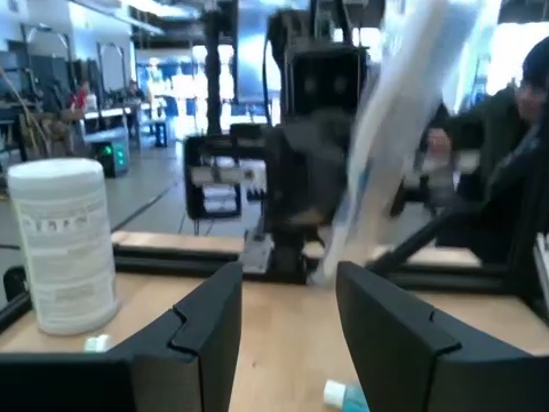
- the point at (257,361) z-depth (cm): 43.1
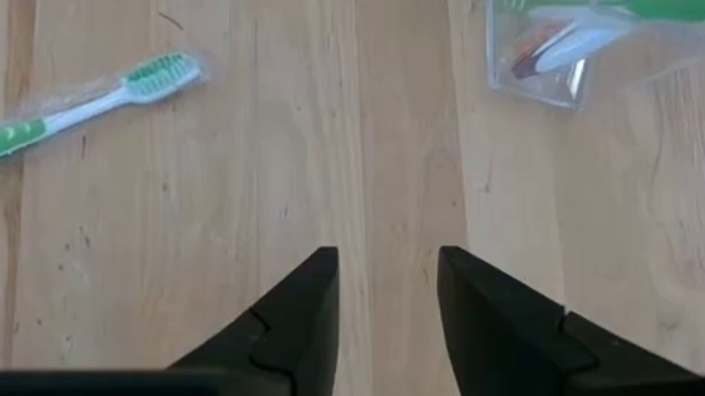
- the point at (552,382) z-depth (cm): 6.1
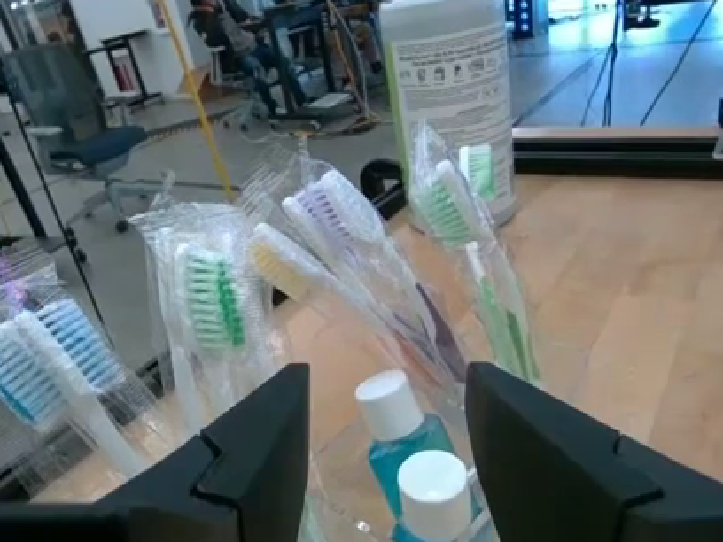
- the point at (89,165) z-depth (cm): 327.0
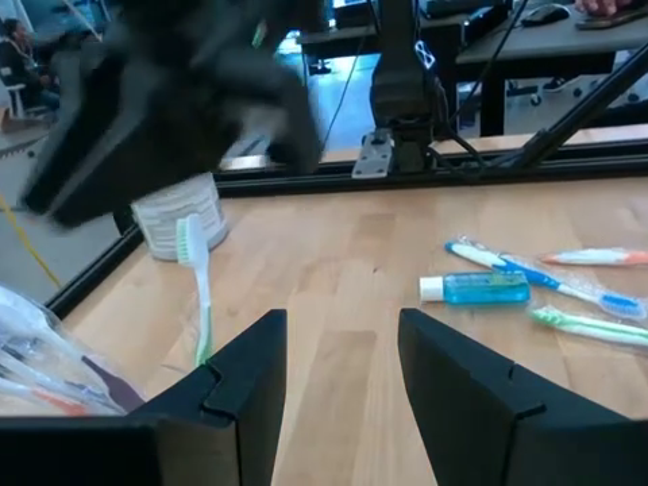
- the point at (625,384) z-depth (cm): 30.0
